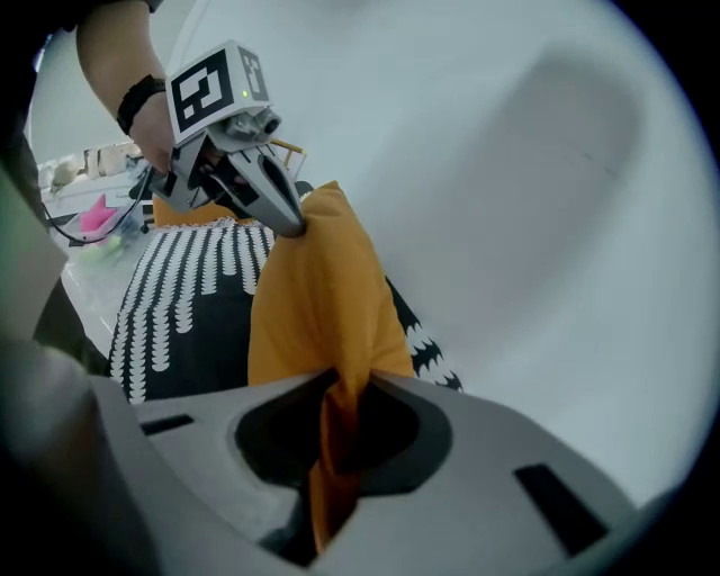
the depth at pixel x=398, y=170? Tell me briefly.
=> Around 334 millimeters.
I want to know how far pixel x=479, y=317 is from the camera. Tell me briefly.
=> Estimated at 232 millimeters.
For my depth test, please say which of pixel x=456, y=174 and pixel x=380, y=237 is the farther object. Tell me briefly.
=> Pixel x=380, y=237, by depth.
